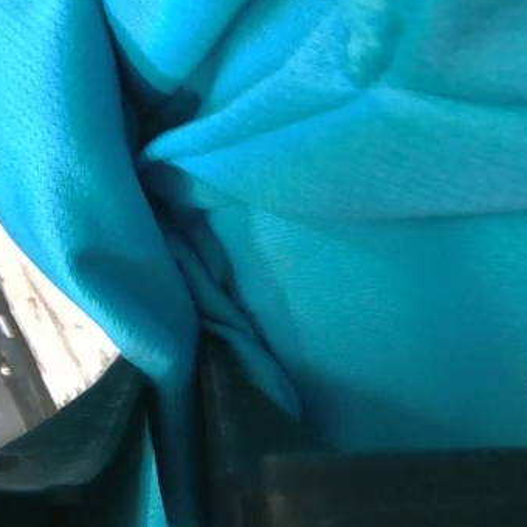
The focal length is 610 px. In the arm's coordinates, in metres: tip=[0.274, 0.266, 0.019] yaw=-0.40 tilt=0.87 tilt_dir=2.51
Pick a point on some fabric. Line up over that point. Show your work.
Fabric: at (368, 135)
Spot straight below the gripper: (199, 335)
Offset right in the image ≈ 0.039 m
Offset up in the image ≈ 0.072 m
Image right, in the arm's axes = (cos(yaw), sin(yaw)) = (cos(-0.40), sin(-0.40)) = (0.921, -0.389)
Image up, in the arm's axes = (-sin(yaw), cos(yaw)) = (0.389, 0.921)
Move = offset right · image right + offset up · image up = 0.039 · (0.921, -0.389) + 0.072 · (0.389, 0.921) = (0.064, 0.051) m
Goal = tip + move = (0.274, 0.266) + (0.064, 0.051) = (0.338, 0.317) m
Length of the move = √(0.064² + 0.051²) = 0.082 m
Lined up before the move (within 0.02 m)? 0.082 ≥ 0.02, so no
